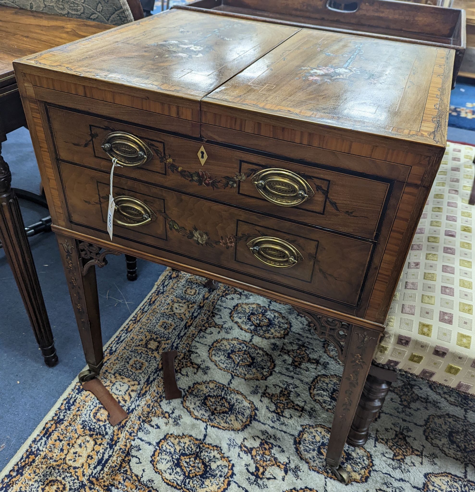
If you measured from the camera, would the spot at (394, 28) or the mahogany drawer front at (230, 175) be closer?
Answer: the mahogany drawer front at (230, 175)
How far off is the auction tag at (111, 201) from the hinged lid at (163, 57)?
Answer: roughly 0.252 m
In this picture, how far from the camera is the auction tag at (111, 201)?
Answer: roughly 1.119 m
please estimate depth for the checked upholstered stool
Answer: roughly 1.141 m
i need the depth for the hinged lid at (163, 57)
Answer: roughly 1.114 m
